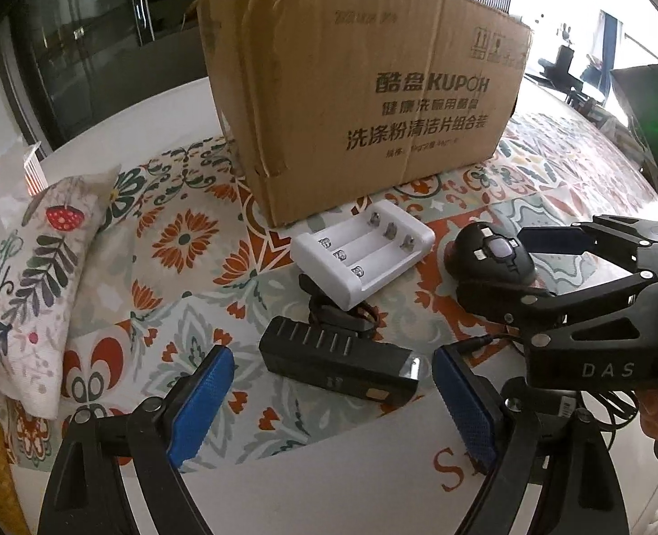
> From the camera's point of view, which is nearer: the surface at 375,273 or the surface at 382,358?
surface at 382,358
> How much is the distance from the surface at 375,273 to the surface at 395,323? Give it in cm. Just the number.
3.0
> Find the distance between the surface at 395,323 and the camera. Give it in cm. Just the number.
14.6
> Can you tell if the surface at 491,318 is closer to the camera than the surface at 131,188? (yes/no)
Yes.
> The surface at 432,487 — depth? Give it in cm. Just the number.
9.7
